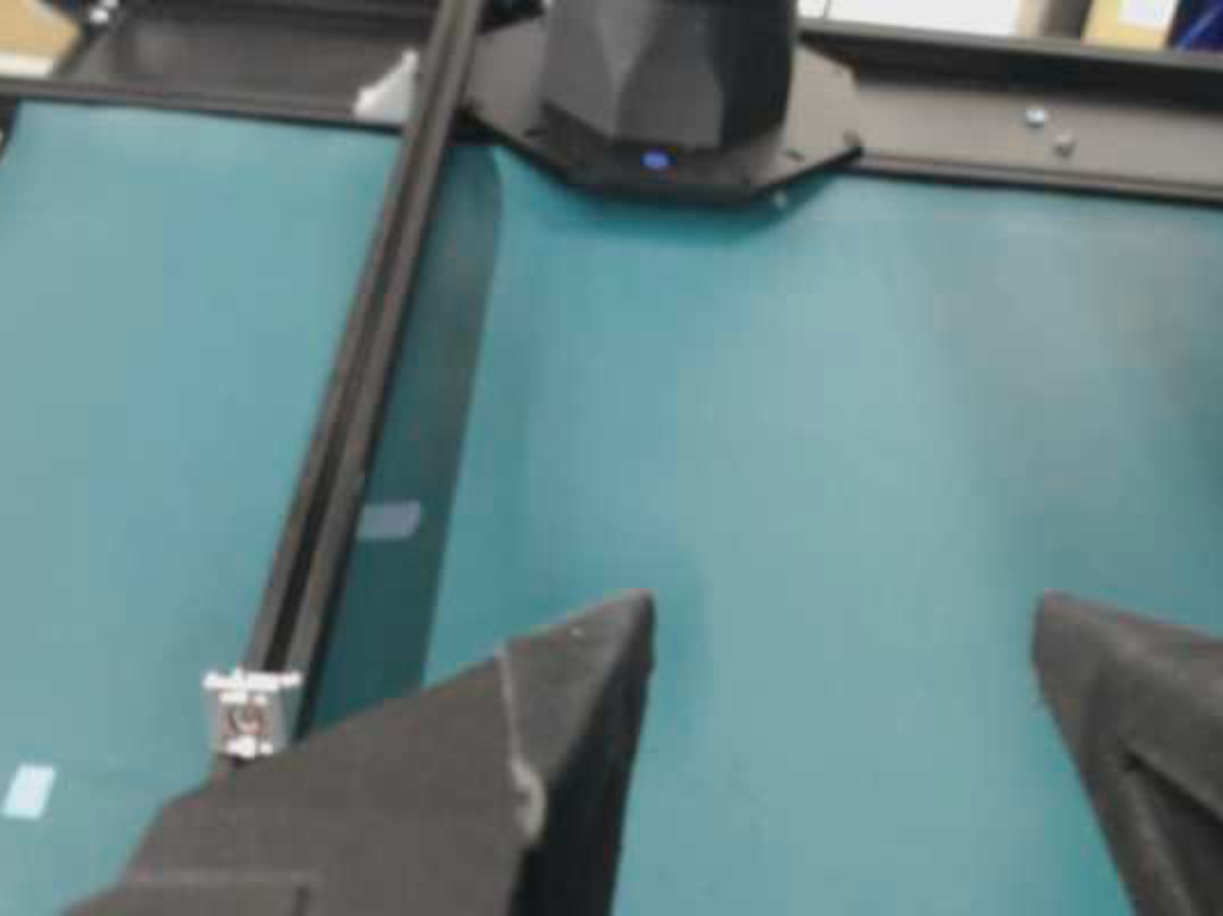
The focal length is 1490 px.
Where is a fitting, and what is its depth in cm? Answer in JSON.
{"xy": [246, 705], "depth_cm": 38.8}
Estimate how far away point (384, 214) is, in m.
0.627
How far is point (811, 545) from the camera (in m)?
0.547
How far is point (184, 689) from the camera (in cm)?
46.6
